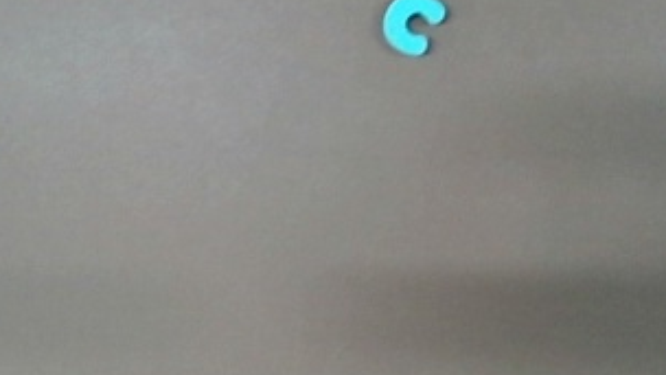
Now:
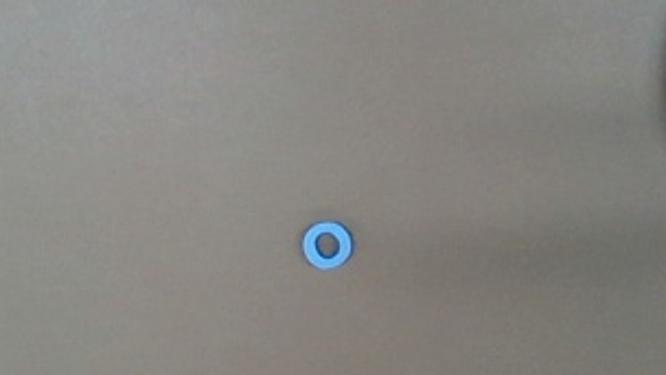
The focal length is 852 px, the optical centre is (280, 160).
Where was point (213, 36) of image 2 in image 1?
[221, 142]
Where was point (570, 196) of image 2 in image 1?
out of view
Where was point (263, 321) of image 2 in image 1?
out of view
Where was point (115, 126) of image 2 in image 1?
[67, 270]
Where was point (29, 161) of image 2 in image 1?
out of view
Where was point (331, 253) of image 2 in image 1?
out of view
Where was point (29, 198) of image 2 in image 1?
out of view
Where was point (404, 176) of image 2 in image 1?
out of view
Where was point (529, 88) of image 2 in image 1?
out of view
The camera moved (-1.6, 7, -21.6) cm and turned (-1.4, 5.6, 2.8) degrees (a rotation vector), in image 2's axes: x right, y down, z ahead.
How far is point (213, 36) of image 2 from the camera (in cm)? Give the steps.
Same point in image 1: (221, 142)
Lens distortion: small
Without the rotation = (221, 142) rotated by (1.4, -5.6, -2.8) degrees = (135, 126)
Disparity in y = 126 - 36 = 90 px
Pixels from centre = 126 - 160 = -34 px
Depth = (focal length * move down - pixels from centre * move ahead) / disparity = (852 * 7 - (-34) * (-21.6)) / 90 = (5964 - 734.4) / 90 = 5229.6 / 90 = 58.1 cm
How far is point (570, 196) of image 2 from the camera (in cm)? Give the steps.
Same point in image 1: out of view, so can't triangulate
Depth ~ 57.9 cm
